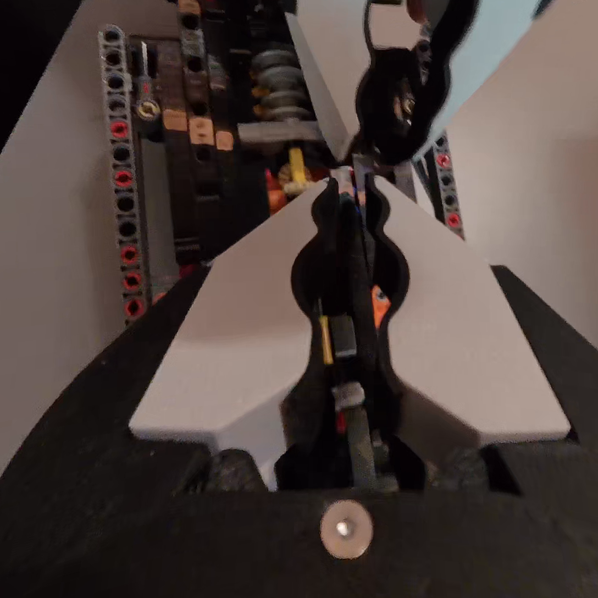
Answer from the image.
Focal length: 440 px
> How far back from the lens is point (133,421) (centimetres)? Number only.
7.2
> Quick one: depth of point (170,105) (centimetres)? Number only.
14.8
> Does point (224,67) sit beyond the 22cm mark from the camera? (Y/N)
N.
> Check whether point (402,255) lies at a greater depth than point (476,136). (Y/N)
N.
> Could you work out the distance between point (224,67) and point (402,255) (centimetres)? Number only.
10.6
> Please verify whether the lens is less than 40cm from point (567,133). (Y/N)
Y.
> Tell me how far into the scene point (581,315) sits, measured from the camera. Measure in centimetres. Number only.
20.4
